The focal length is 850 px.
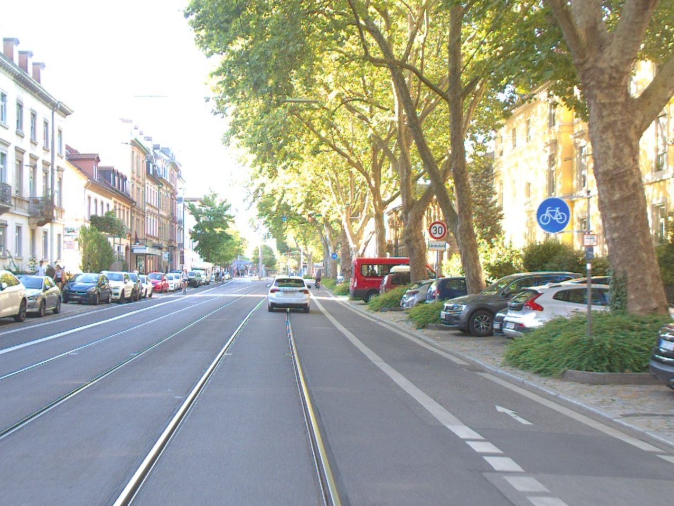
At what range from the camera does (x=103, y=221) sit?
68462mm

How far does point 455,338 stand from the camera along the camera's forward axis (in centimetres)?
2278

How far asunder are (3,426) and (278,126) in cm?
3068

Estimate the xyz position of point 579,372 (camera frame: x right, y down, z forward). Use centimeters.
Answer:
(392, 185, 1404)

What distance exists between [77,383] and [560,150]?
42468 millimetres

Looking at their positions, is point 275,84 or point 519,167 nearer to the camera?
point 275,84

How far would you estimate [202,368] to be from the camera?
13726 millimetres

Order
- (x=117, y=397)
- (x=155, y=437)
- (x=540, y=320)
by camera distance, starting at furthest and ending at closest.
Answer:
(x=540, y=320), (x=117, y=397), (x=155, y=437)

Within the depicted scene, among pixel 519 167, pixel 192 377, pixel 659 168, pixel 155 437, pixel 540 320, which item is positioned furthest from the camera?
pixel 519 167

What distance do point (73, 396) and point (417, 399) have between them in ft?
14.5

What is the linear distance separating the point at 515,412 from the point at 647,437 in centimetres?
161

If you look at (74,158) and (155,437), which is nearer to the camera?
(155,437)

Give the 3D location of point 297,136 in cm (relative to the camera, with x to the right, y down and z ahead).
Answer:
(-216, -592, 4581)

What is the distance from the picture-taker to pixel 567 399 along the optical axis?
12476mm

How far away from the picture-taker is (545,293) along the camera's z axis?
734 inches

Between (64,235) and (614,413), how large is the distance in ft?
174

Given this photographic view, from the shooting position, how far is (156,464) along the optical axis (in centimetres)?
692

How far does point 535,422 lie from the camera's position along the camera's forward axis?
9.86 metres

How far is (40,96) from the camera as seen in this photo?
174 feet

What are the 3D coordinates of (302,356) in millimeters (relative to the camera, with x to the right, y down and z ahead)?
(-658, 1869, 16066)

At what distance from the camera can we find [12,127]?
47490 millimetres

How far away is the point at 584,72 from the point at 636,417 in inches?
281

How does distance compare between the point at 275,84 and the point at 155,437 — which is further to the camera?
the point at 275,84
